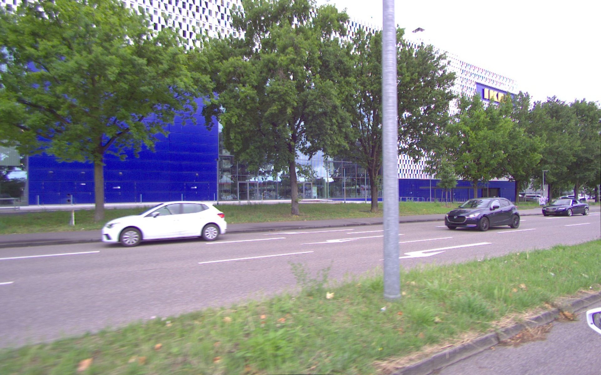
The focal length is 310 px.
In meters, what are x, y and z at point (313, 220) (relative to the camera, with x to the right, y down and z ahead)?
(0.63, 1.72, 17.78)

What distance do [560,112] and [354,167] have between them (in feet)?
115

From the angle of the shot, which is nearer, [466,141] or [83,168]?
[83,168]

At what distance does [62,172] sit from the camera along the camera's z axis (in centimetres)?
2822

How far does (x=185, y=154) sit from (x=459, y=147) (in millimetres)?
36048

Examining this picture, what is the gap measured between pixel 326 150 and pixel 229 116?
7.76 meters

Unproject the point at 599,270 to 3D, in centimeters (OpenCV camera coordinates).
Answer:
(468, 122, 485)

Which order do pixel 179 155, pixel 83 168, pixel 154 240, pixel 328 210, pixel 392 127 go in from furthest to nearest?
pixel 179 155
pixel 83 168
pixel 328 210
pixel 154 240
pixel 392 127

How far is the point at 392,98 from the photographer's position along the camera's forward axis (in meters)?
3.63

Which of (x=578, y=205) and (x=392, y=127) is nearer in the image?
(x=392, y=127)

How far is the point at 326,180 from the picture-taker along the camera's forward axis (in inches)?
1731

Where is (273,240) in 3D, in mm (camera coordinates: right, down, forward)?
(-977, 1598, 10117)

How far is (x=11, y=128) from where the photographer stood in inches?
564

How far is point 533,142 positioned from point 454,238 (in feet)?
122

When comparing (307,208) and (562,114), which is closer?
(307,208)

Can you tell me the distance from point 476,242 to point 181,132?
31756mm

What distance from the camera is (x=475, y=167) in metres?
44.0

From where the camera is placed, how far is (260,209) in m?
23.3

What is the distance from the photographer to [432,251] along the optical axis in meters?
7.46

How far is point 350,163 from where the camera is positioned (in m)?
57.6

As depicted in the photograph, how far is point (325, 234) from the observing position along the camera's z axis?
11.6 meters

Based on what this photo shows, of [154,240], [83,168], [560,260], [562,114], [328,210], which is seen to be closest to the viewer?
[560,260]

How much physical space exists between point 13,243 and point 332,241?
426 inches
